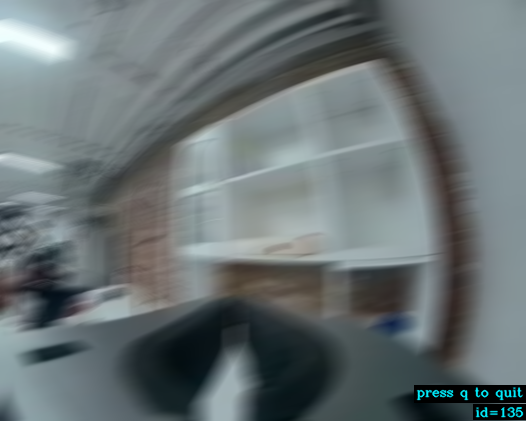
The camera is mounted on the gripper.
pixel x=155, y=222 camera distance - 152 cm
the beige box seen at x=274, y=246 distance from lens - 56 cm
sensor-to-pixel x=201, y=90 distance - 119 cm
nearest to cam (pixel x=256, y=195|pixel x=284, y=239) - Pixel x=284, y=239
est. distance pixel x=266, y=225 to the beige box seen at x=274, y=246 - 30 cm
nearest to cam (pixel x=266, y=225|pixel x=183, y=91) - Pixel x=266, y=225
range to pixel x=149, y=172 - 176 cm
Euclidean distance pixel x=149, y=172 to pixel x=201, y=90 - 119 cm
